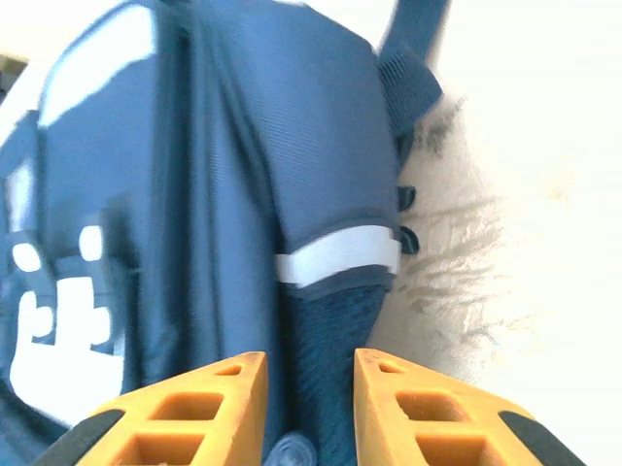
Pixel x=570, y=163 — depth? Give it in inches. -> 4.9 in
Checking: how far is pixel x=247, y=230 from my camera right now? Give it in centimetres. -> 11.5 cm
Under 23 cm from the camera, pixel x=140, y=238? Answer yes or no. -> yes
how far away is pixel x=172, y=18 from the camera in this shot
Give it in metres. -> 0.146 m
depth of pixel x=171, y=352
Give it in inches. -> 5.1 in
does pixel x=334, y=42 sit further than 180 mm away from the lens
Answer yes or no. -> no
